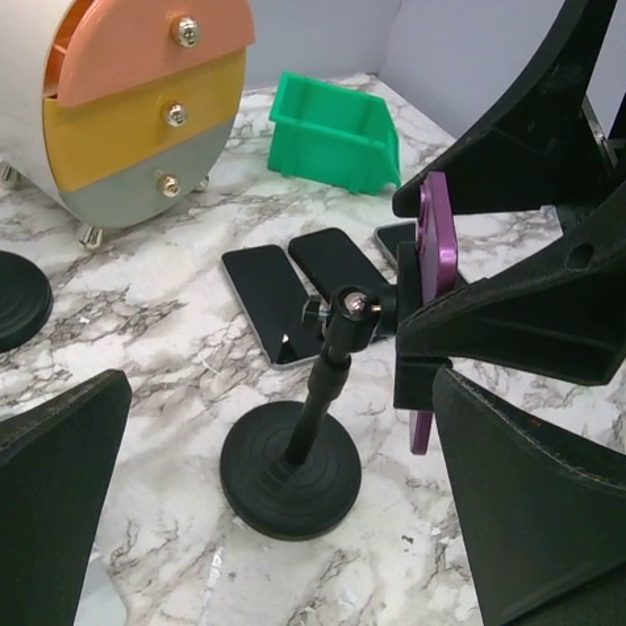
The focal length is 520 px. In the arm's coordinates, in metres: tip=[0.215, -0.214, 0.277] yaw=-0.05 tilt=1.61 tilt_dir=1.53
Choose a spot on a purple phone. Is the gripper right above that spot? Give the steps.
Purple phone: pixel (435, 228)
Going straight down, the gripper lands at: (203, 606)
Error right in the picture ≈ 0.061 m
Error up in the picture ≈ 0.083 m
Picture right, in the arm's axes = (cos(yaw), sin(yaw)) = (cos(-0.05), sin(-0.05)) = (0.999, -0.050)
Picture up, in the arm's axes = (-sin(yaw), cos(yaw)) = (0.050, 0.999)
Move = error right · picture right + error up · picture up = 0.061 · (0.999, -0.050) + 0.083 · (0.050, 0.999) = (0.065, 0.080) m
New position = tip + move = (0.215, -0.214) + (0.065, 0.080) = (0.280, -0.134) m
Length of the move = √(0.065² + 0.080²) = 0.103 m
Lined up (within 0.02 m)? 0.103 ≥ 0.02, so no
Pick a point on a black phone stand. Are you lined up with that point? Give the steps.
Black phone stand: pixel (289, 458)
Going straight down, the gripper lands at: (203, 606)
Error right in the picture ≈ 0.050 m
Error up in the picture ≈ 0.099 m
Picture right, in the arm's axes = (cos(yaw), sin(yaw)) = (cos(-0.05), sin(-0.05)) = (0.999, -0.050)
Picture up, in the arm's axes = (-sin(yaw), cos(yaw)) = (0.050, 0.999)
Move = error right · picture right + error up · picture up = 0.050 · (0.999, -0.050) + 0.099 · (0.050, 0.999) = (0.055, 0.096) m
New position = tip + move = (0.215, -0.214) + (0.055, 0.096) = (0.270, -0.118) m
Length of the move = √(0.055² + 0.096²) = 0.111 m
Lined up (within 0.02 m)? 0.111 ≥ 0.02, so no
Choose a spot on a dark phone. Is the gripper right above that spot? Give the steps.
Dark phone: pixel (333, 263)
Going straight down, the gripper lands at: (203, 606)
Error right in the picture ≈ 0.094 m
Error up in the picture ≈ 0.335 m
Picture right, in the arm's axes = (cos(yaw), sin(yaw)) = (cos(-0.05), sin(-0.05)) = (0.999, -0.050)
Picture up, in the arm's axes = (-sin(yaw), cos(yaw)) = (0.050, 0.999)
Move = error right · picture right + error up · picture up = 0.094 · (0.999, -0.050) + 0.335 · (0.050, 0.999) = (0.111, 0.330) m
New position = tip + move = (0.215, -0.214) + (0.111, 0.330) = (0.326, 0.116) m
Length of the move = √(0.111² + 0.330²) = 0.348 m
Lined up (within 0.02 m)? 0.348 ≥ 0.02, so no
